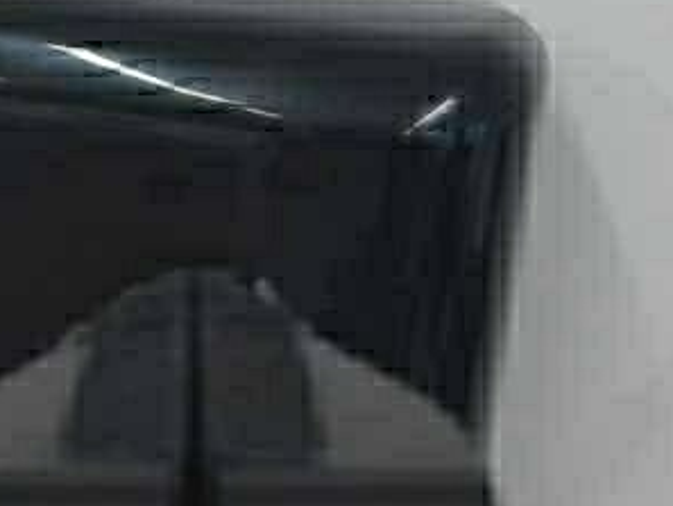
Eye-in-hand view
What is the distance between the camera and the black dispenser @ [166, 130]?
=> around 57.7 cm
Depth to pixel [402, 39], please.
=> around 59.5 cm
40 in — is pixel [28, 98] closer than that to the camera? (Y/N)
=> Y
